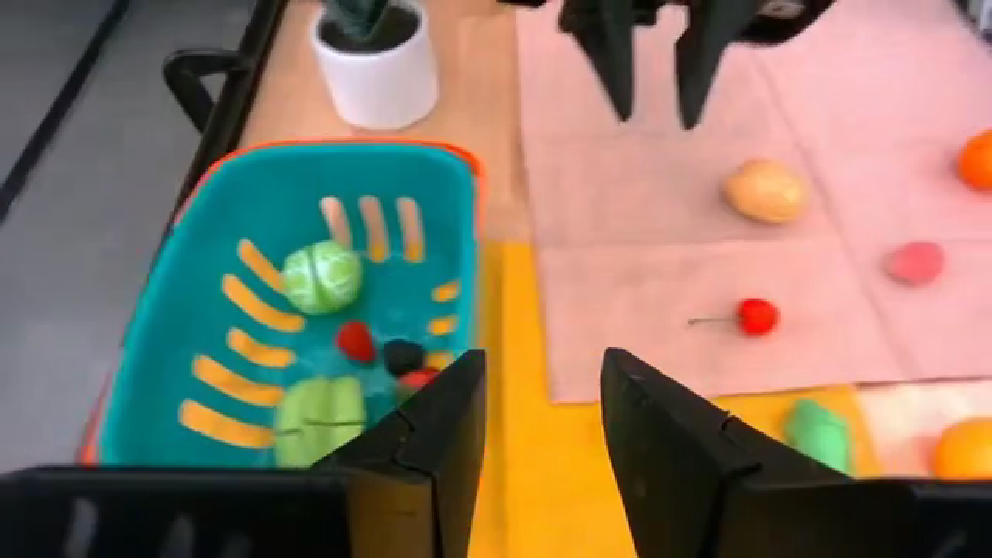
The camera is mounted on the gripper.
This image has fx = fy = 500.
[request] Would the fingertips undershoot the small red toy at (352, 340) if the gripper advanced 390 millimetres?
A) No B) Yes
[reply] A)
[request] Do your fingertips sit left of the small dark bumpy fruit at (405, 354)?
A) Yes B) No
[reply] B)
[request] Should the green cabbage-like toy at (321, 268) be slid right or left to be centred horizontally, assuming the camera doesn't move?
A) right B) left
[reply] A)
